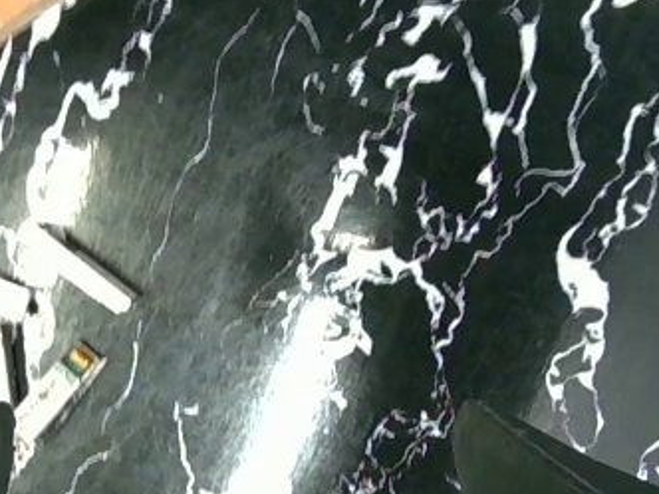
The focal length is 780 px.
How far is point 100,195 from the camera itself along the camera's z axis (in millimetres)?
327

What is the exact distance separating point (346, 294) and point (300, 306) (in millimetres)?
19

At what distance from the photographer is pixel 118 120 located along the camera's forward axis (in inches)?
12.82

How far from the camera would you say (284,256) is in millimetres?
323

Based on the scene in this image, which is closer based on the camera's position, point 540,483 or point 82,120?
point 540,483

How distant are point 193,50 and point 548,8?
0.139 m

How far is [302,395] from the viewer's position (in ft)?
1.063

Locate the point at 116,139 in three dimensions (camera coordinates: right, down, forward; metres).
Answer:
(-0.091, -0.045, 0.326)

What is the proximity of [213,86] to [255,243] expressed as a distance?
66mm

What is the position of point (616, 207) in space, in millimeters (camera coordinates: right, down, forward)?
(109, -14, 313)

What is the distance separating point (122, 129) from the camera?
0.325 m

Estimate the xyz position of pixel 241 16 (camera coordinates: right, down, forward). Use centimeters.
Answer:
(-3.6, -9.2, 32.1)

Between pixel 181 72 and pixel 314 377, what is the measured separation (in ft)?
0.453

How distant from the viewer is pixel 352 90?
0.319 meters

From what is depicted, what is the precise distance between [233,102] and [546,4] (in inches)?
4.93

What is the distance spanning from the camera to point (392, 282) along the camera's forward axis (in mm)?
320

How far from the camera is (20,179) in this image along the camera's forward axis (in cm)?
33.0

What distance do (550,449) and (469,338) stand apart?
202 millimetres

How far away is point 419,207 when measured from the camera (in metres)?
0.318
